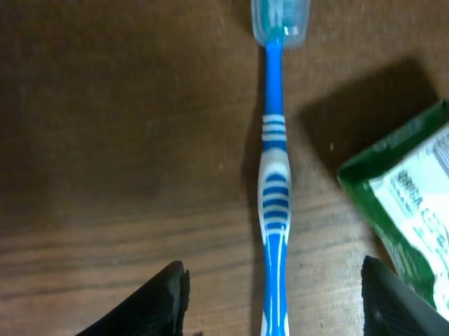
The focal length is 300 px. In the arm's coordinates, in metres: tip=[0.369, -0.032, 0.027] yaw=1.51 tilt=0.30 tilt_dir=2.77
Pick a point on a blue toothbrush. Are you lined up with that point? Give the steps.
Blue toothbrush: at (281, 15)
Going straight down, the gripper lands at: (255, 235)
Offset right in the image ≈ 0.009 m
Offset up in the image ≈ 0.086 m
Image right, in the arm's axes = (cos(yaw), sin(yaw)) = (cos(1.51), sin(1.51)) = (0.061, 0.998)
Image up, in the arm's axes = (-sin(yaw), cos(yaw)) = (-0.998, 0.061)
Move = offset right * image right + offset up * image up = 0.009 * (0.061, 0.998) + 0.086 * (-0.998, 0.061) = (-0.085, 0.014) m
Target = tip + move = (0.369, -0.032) + (-0.085, 0.014) = (0.284, -0.018) m
Length of the move = sqrt((-0.085)^2 + 0.014^2) = 0.086 m
Lined up (within 0.02 m)? 0.086 >= 0.02, so no
